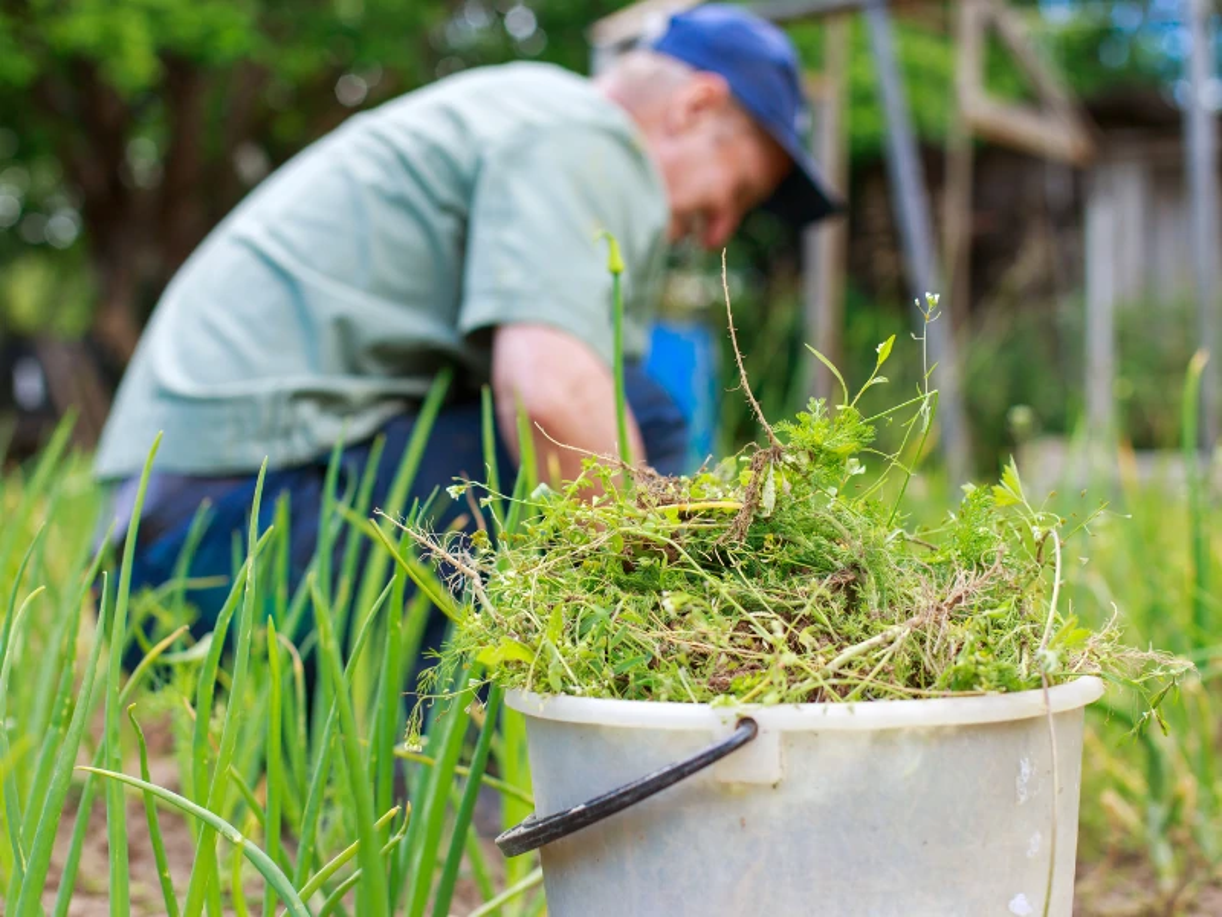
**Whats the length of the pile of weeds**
Around 0.39 m

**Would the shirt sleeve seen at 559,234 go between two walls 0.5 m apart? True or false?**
True

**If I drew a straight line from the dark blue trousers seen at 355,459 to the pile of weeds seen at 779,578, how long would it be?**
Around 0.85 m

